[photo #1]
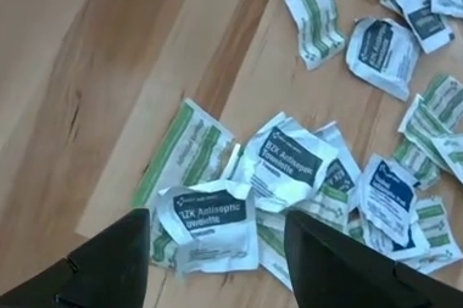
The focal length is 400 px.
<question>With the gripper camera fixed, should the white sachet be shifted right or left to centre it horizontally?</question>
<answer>left</answer>
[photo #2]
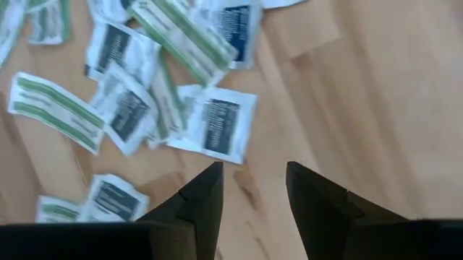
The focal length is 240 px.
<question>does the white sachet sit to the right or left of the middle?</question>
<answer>left</answer>
